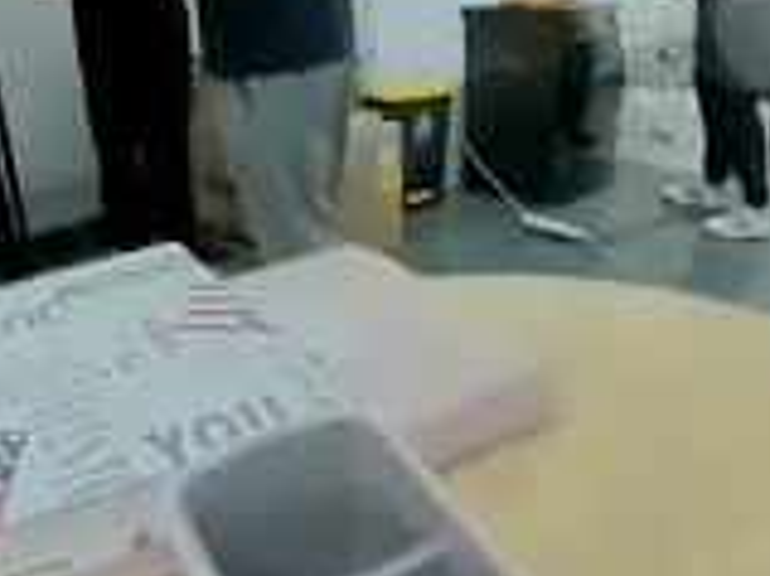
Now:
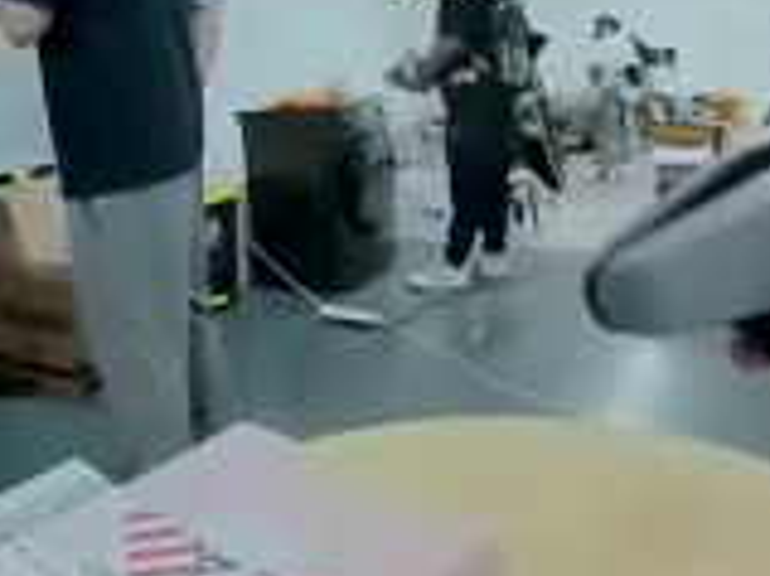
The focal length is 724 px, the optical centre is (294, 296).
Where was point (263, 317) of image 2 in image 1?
[464, 219]
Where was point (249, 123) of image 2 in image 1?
[473, 19]
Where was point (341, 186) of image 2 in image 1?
[563, 95]
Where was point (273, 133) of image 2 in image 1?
[498, 31]
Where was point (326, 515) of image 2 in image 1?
[397, 323]
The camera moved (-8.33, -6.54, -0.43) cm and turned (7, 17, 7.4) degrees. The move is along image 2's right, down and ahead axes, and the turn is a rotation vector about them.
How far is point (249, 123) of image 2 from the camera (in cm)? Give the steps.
Same point in image 1: (473, 19)
Lens distortion: too large to triangulate
Depth: about 305.3 cm
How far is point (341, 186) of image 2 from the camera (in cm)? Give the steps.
Same point in image 1: (563, 95)
Lens distortion: too large to triangulate
Depth: about 305.7 cm
